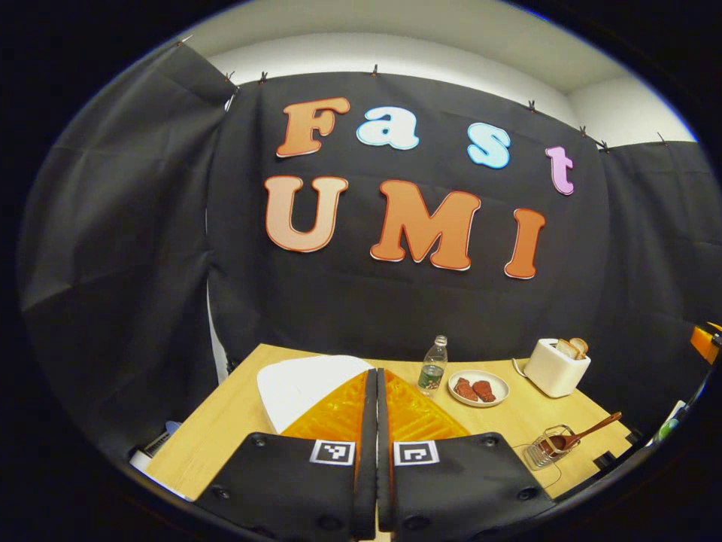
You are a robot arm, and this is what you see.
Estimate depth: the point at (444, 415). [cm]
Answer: 8.5 centimetres
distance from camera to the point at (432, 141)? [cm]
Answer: 73.9 centimetres
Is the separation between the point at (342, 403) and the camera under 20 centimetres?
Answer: yes
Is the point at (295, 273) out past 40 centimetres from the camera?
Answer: yes
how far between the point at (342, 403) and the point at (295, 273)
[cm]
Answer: 77.2 centimetres
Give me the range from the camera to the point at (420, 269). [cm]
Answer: 80.3 centimetres
